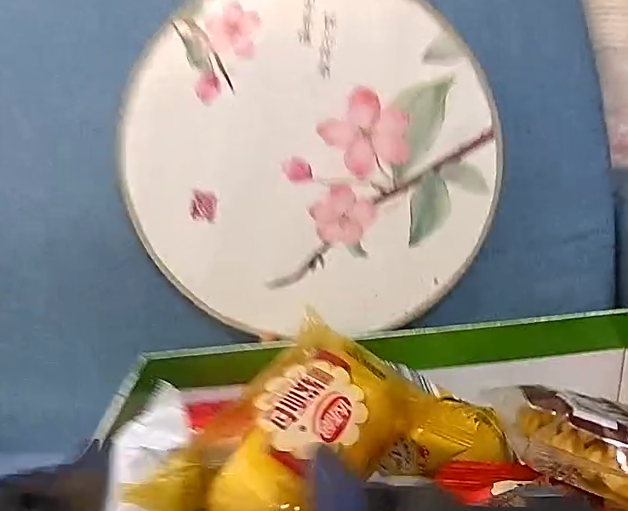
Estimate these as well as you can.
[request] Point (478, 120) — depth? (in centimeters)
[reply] 32 cm
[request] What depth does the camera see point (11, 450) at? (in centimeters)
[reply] 36 cm
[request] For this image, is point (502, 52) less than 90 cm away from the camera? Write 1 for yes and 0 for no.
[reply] 1
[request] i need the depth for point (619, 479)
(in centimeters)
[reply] 20 cm
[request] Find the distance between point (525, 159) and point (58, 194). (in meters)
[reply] 0.27 m
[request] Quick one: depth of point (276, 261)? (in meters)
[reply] 0.34 m
